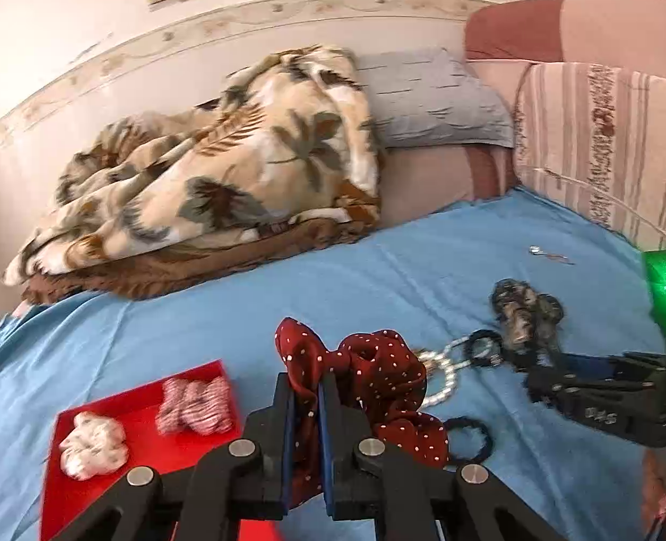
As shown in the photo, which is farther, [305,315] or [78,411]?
[305,315]

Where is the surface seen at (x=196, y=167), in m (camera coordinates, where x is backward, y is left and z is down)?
(-0.531, 0.235, -0.185)

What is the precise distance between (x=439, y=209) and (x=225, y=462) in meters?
0.710

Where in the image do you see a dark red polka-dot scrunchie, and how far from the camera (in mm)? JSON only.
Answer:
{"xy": [379, 366], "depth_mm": 130}

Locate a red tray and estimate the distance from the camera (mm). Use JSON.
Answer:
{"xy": [140, 441], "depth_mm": 279}

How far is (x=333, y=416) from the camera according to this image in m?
0.091

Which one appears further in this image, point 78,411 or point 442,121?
point 442,121

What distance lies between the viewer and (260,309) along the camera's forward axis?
1.570ft

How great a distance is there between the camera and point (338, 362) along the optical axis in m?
0.119

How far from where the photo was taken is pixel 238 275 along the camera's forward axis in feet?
1.910

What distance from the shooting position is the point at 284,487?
0.215 ft

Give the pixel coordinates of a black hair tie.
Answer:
[468, 438]

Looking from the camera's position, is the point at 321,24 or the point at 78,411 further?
the point at 321,24

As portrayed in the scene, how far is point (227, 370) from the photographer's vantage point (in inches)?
14.83

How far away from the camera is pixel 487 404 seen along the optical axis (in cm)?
28.3

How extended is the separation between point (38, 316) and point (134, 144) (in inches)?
18.21

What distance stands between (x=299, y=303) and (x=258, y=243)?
169 millimetres

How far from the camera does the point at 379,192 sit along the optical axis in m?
0.660

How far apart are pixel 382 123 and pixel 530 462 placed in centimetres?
58.1

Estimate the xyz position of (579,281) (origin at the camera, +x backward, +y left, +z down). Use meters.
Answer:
(-0.407, -0.379, 0.008)

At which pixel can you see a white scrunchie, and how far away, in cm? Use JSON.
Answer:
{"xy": [92, 444], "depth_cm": 24.0}
